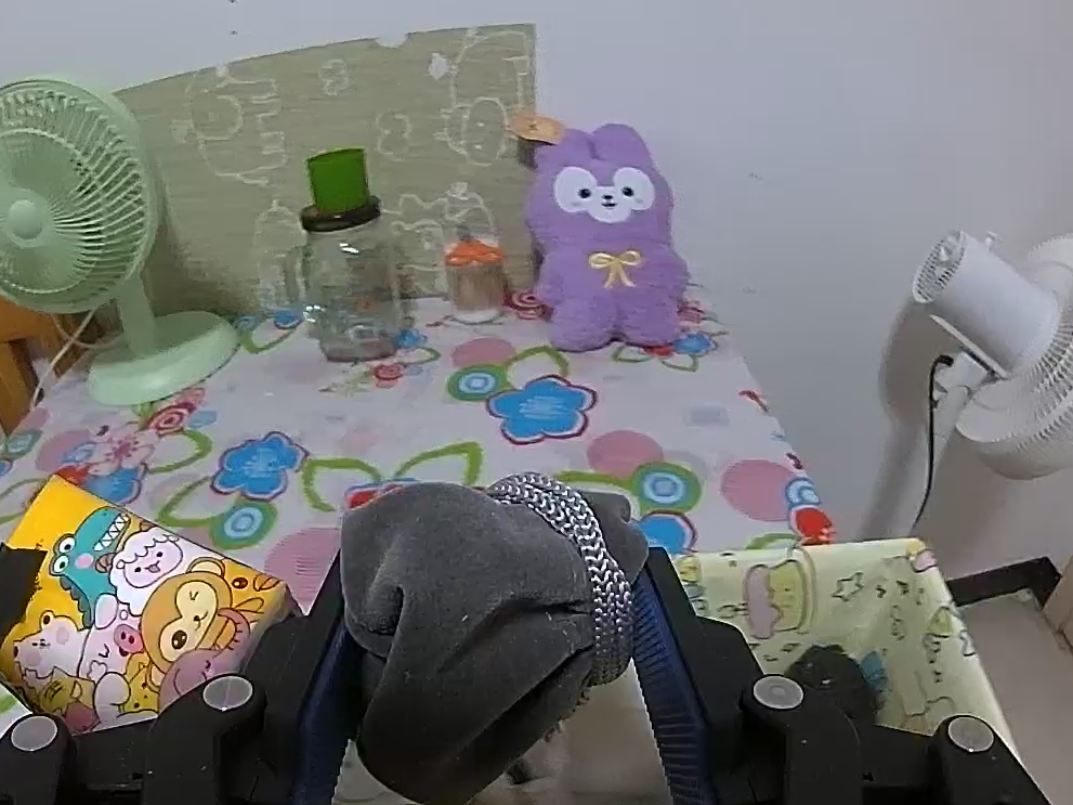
Q: If I exchange the positions of the green fan and the purple plush bunny, which way does the green fan travel in this photo, right or left?
A: Right
Q: Is a right pan the correct fix for the green fan being off-centre?
A: No
